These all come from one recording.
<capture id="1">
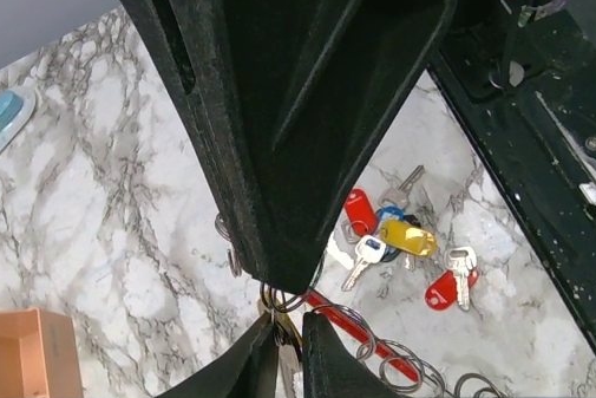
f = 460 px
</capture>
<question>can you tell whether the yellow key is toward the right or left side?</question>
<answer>Right.</answer>
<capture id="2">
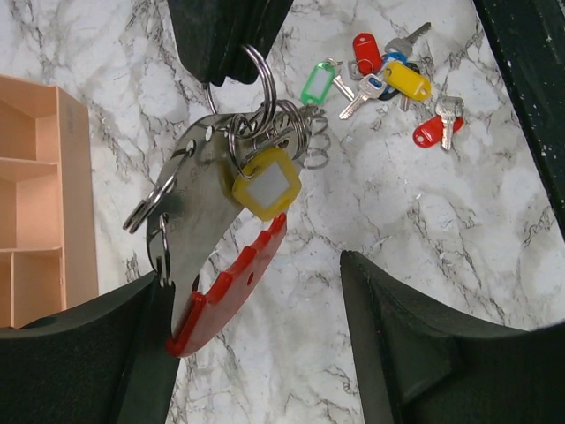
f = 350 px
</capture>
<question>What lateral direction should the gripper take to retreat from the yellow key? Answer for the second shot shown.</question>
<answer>Left.</answer>
